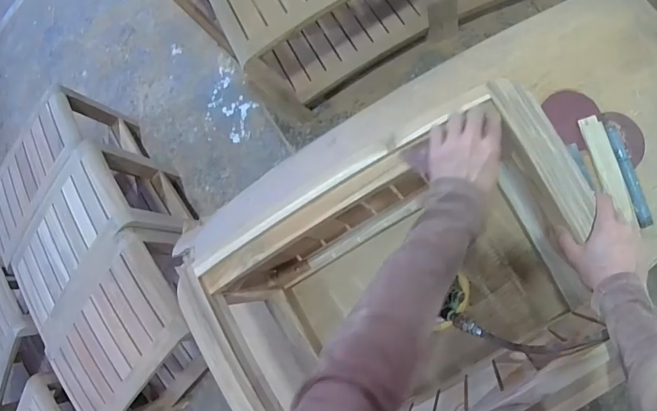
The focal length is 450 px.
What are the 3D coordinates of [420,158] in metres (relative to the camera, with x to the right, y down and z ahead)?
(0.099, -0.052, 0.488)

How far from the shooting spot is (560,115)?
724 mm

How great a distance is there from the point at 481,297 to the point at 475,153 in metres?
0.38

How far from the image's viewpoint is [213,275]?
0.56 meters

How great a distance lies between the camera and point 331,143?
0.89 meters

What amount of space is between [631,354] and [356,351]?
25.3 centimetres

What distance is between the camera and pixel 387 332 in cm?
35.4

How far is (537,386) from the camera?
420mm

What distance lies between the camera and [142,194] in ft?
4.51

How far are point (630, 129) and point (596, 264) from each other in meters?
0.46

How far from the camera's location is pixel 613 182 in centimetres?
67.9

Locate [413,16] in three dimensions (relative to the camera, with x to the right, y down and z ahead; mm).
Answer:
(211, -547, 1210)

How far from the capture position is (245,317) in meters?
0.85

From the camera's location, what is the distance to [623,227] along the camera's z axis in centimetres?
39.8

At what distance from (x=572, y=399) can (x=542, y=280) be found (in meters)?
0.31

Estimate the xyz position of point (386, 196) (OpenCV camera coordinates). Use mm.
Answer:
(98, -14, 753)
